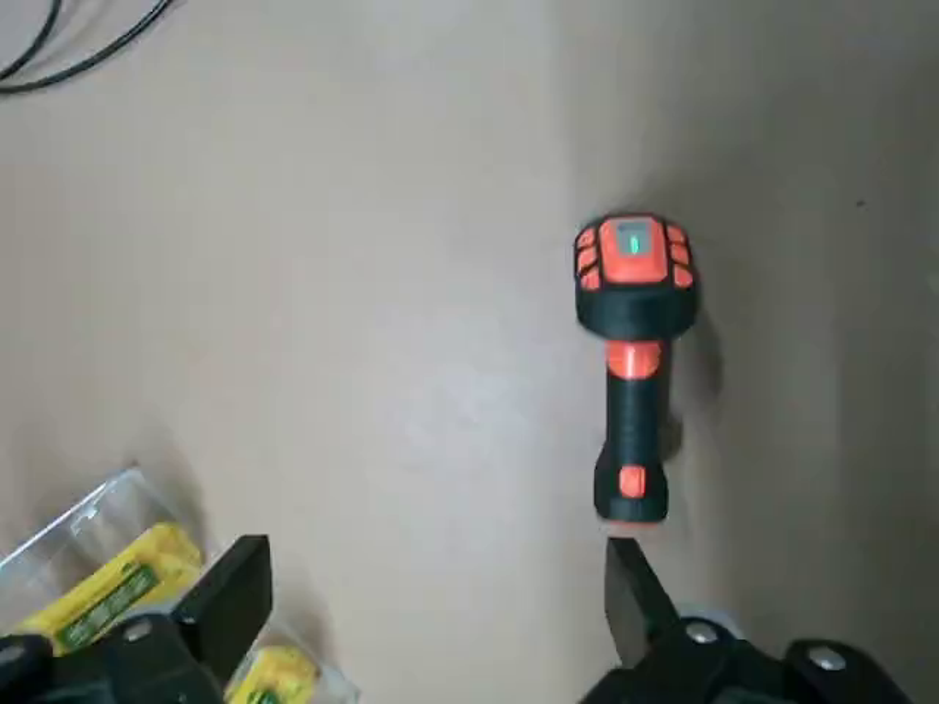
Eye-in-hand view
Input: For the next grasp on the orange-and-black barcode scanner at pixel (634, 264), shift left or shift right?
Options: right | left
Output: right
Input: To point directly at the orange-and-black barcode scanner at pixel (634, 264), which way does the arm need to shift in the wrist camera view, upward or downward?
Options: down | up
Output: up
